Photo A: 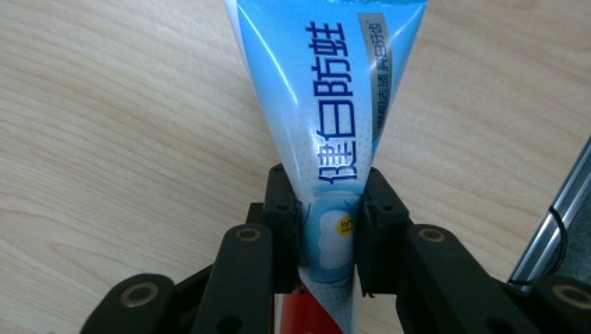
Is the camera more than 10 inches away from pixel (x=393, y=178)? Nope.
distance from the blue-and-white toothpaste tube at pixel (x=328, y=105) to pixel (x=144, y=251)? 5.3 inches.
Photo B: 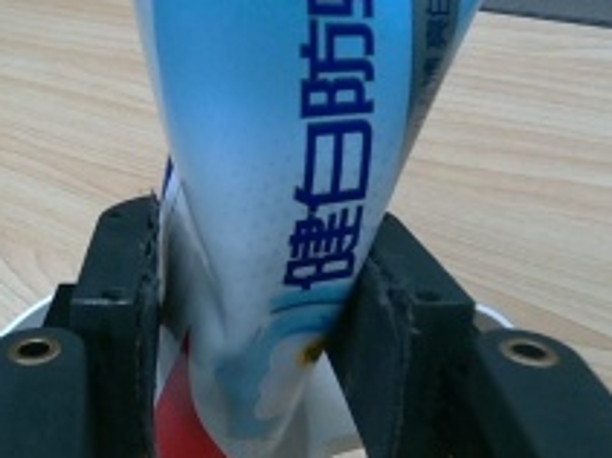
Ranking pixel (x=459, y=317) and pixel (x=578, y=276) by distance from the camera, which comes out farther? Pixel (x=578, y=276).
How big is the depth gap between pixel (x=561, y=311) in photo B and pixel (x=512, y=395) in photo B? 7.1 inches.
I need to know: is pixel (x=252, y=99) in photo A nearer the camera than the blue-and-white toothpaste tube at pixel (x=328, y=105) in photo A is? Nope.
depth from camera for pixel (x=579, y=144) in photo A 6.4 inches.
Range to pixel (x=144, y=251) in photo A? 6.1 inches.
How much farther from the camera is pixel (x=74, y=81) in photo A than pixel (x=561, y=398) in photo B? 3.2 inches.
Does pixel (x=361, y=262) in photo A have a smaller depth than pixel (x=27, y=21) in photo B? Yep.
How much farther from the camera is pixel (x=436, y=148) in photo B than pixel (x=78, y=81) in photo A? 6.1 inches.
